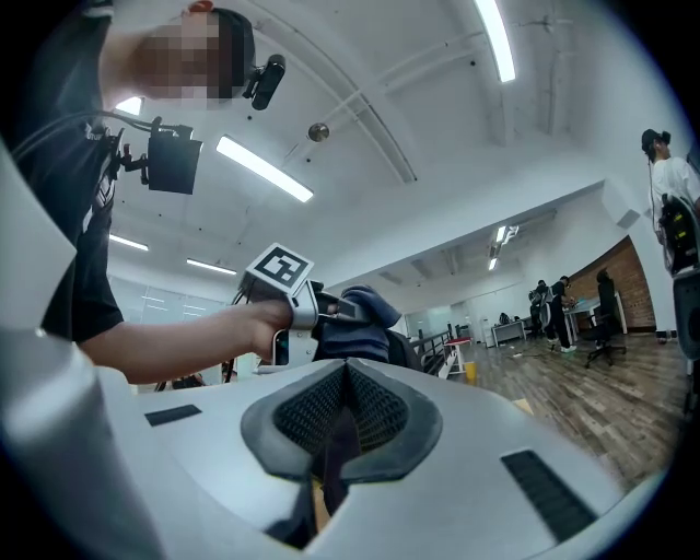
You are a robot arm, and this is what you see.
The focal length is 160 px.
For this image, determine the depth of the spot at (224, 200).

Approximately 259.4 cm

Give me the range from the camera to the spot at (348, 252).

Approximately 304.1 cm

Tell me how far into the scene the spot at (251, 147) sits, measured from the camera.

Approximately 182.0 cm

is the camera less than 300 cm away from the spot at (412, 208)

Yes

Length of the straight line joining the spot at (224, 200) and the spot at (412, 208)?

Approximately 341.5 cm

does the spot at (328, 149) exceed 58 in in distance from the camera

Yes

